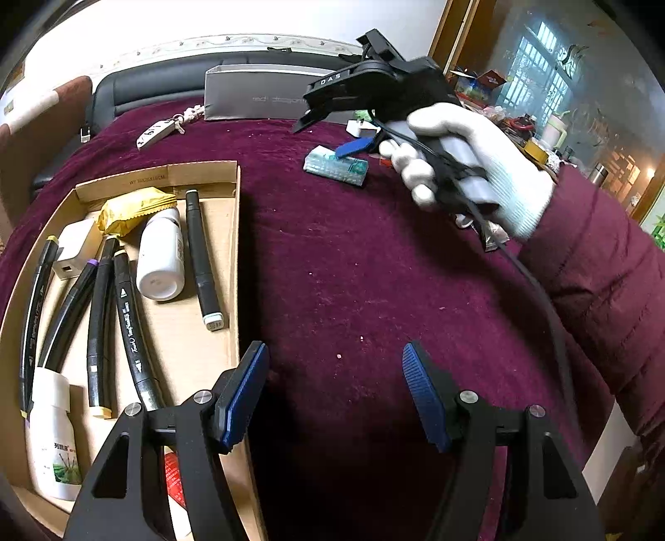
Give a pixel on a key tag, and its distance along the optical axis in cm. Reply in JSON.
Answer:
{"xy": [158, 131], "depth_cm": 27.6}

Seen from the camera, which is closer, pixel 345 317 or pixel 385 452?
pixel 385 452

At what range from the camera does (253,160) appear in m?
0.286

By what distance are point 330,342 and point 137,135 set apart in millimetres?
468

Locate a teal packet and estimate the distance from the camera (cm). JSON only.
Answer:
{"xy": [337, 167], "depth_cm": 28.2}

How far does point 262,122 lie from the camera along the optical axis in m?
0.370

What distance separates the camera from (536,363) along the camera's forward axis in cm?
18.8

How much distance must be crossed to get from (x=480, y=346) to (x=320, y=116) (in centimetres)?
27.0

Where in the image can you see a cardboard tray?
(231, 258)

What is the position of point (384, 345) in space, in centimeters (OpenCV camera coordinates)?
(3.6, 4.4, 17.1)

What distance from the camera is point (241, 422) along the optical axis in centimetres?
7.4

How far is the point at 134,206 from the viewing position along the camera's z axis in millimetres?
140

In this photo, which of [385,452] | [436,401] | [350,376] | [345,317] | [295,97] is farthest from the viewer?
[295,97]

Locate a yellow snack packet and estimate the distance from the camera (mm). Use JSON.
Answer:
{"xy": [133, 208], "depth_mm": 139}

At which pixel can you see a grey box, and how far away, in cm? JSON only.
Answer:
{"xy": [258, 96], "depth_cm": 34.0}

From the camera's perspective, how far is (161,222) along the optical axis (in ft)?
0.486

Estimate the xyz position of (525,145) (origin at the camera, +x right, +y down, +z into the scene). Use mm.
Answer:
(752, -530, 674)

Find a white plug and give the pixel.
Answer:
(75, 250)

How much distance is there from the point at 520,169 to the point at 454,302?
5.09 inches

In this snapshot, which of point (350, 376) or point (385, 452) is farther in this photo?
point (350, 376)

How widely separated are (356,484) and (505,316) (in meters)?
0.212

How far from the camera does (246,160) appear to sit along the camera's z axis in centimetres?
28.2

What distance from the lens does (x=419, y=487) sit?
0.111 metres
